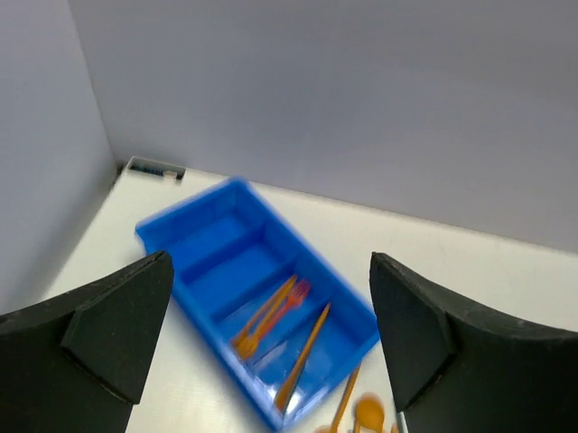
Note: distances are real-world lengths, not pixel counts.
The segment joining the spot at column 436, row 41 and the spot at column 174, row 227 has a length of 47.4 centimetres.
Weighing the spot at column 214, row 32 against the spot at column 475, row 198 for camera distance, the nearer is the spot at column 214, row 32.
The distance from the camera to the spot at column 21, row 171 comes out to 48.4 centimetres.
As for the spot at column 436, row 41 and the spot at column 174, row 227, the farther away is the spot at column 174, row 227.
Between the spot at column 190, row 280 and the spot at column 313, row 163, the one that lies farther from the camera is the spot at column 313, row 163.
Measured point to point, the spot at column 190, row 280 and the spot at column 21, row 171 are 27.9 centimetres apart.
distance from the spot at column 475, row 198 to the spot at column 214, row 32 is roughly 55.6 centimetres
